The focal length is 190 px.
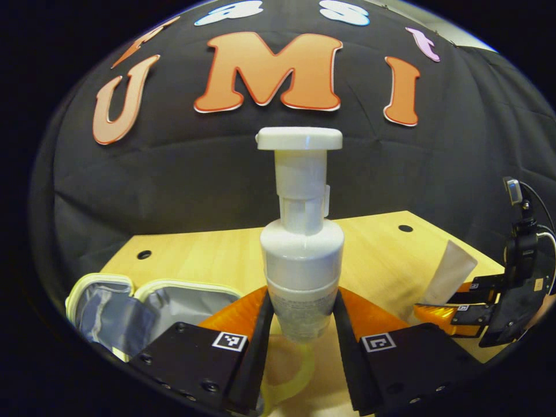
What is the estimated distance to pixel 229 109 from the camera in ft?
1.317

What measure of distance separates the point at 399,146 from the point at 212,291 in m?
0.682

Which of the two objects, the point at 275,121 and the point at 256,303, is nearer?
the point at 256,303

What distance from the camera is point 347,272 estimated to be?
38.0cm

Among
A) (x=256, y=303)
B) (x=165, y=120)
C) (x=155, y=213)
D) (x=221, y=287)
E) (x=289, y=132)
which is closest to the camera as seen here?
(x=289, y=132)

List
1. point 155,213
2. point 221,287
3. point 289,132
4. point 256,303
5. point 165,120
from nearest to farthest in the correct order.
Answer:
1. point 289,132
2. point 256,303
3. point 221,287
4. point 165,120
5. point 155,213

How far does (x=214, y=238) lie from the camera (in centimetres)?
57.0

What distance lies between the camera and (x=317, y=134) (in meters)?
0.069

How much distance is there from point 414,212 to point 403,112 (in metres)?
0.460

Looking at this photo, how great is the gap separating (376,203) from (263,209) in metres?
0.399

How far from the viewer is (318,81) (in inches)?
14.28

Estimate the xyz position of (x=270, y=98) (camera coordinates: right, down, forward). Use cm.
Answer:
(-2.9, -31.3, 39.3)

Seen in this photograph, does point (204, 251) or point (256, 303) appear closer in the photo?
point (256, 303)

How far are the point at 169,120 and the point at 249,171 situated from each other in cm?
29.8

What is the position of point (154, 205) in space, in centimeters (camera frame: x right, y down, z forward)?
(-42.4, -1.2, 53.0)

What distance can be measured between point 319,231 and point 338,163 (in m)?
0.482

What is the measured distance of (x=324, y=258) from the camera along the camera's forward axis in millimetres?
84

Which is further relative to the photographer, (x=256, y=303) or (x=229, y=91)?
(x=229, y=91)

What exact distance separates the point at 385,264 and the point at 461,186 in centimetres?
66.4

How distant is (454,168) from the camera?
20.05 inches

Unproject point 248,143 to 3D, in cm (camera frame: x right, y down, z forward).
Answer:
(-8.4, -19.6, 46.4)

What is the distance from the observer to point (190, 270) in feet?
1.426

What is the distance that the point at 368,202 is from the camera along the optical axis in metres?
0.592
